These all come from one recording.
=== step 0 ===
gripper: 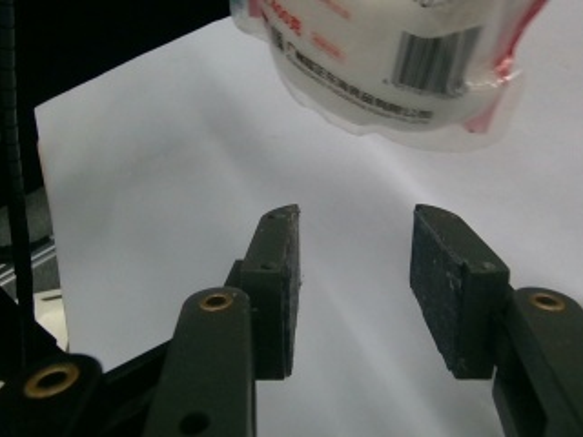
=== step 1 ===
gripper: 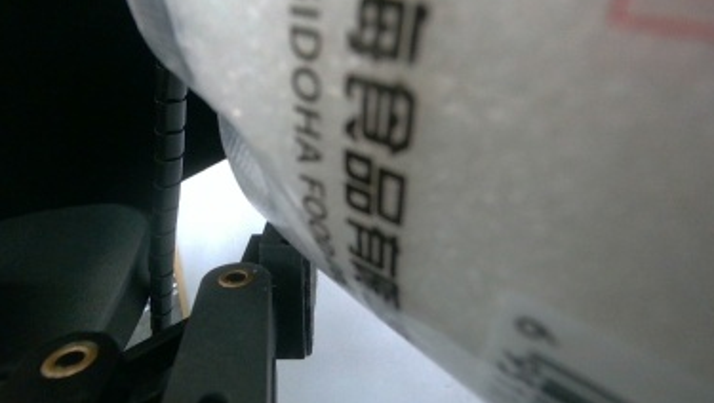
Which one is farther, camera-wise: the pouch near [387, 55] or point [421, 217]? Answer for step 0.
the pouch near [387, 55]
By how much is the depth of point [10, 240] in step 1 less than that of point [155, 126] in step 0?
5.1 inches
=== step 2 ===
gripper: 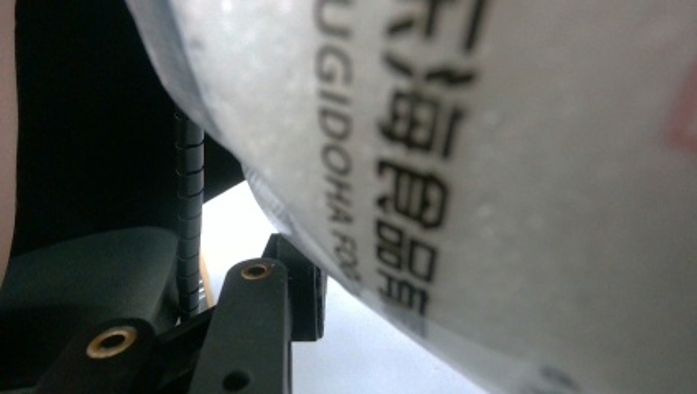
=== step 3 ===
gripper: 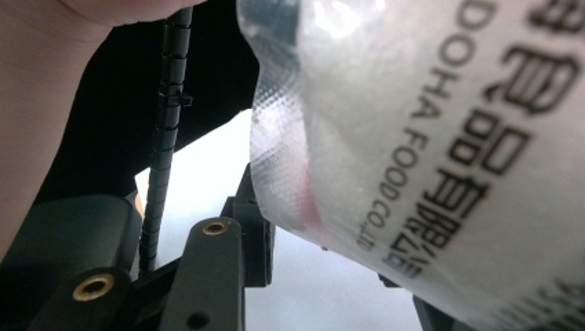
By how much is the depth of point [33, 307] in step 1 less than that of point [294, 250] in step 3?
3.0 inches
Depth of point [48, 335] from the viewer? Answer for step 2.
approx. 6.1 inches
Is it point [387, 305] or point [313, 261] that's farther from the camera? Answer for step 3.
point [313, 261]
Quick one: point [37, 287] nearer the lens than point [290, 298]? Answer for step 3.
yes
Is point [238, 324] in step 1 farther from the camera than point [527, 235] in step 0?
no
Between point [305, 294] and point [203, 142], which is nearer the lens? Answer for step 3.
point [305, 294]
